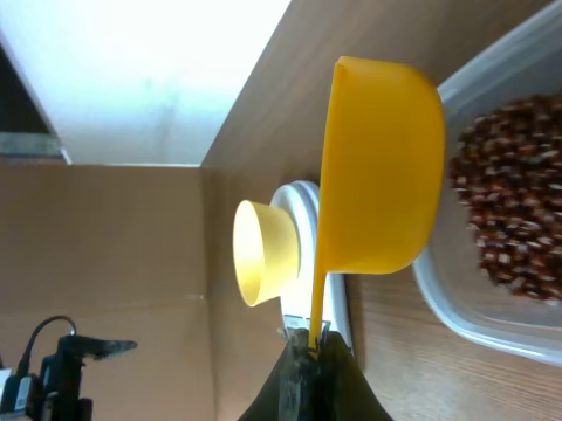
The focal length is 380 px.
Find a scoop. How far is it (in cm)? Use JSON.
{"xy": [384, 147], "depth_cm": 9.7}
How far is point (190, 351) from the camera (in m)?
1.113
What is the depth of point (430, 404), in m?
0.291
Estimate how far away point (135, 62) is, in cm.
62.7
